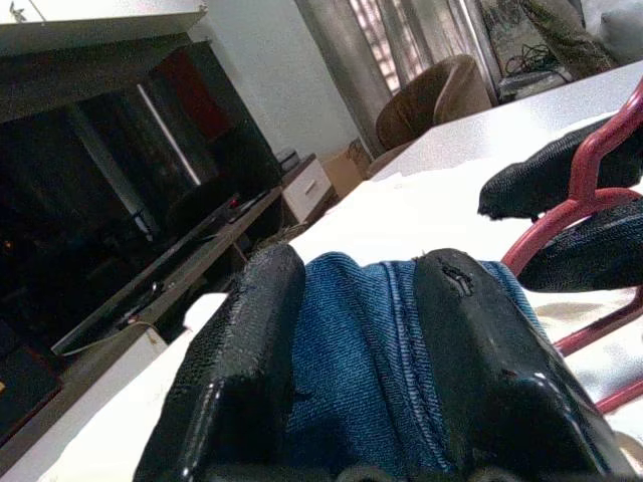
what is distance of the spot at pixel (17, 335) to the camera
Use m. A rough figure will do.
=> around 1.07 m
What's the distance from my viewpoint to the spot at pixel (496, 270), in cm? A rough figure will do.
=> around 11 cm
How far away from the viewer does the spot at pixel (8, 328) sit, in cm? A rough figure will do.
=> around 106 cm
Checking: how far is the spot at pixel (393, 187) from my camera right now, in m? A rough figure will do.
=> around 0.75 m
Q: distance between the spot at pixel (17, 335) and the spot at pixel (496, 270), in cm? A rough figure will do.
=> around 131 cm
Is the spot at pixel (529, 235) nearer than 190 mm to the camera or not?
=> yes
